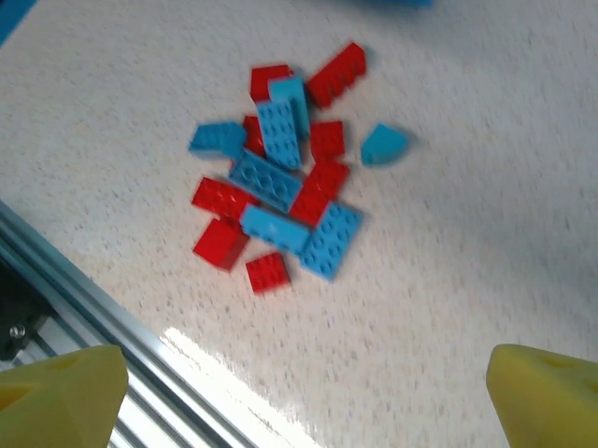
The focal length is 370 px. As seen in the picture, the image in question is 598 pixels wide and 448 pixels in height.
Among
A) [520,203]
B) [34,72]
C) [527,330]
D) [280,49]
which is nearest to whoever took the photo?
[527,330]

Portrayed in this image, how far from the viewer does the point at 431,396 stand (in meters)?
0.294

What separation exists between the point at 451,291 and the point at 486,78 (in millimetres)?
208

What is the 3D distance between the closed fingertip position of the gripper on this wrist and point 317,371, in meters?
0.242

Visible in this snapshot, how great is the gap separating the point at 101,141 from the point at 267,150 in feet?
0.730

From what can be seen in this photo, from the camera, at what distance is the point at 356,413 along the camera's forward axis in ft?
0.992

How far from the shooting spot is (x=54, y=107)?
45.9cm

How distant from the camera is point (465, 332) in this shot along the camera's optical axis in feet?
0.986

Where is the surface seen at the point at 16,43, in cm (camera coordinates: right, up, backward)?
(-39.4, 25.6, -50.3)

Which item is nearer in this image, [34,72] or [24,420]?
[24,420]

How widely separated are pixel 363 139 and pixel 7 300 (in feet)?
1.353

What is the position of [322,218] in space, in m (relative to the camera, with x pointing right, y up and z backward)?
(0.020, 0.008, -0.330)

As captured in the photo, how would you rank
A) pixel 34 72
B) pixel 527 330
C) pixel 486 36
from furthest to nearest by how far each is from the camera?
pixel 34 72 → pixel 486 36 → pixel 527 330

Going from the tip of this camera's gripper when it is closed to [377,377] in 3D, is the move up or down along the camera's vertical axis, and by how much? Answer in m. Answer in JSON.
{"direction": "down", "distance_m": 0.091}

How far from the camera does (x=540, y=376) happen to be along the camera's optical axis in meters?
0.074

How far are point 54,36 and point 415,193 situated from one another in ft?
1.698

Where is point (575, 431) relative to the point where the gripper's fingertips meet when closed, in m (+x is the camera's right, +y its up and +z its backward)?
(0.048, -0.002, 0.028)

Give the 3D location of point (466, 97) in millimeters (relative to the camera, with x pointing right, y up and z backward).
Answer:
(160, 125, -349)

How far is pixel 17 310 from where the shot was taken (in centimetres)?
38.4

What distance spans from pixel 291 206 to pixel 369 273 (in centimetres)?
9.2

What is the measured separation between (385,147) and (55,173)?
38.4 cm

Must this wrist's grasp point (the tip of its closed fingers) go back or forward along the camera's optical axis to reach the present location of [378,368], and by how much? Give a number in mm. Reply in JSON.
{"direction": "forward", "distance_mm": 215}

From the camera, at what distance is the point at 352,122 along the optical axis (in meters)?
0.368

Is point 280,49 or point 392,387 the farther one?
point 280,49

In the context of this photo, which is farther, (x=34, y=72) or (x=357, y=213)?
(x=34, y=72)

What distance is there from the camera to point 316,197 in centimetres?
33.6

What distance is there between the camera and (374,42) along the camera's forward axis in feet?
1.262
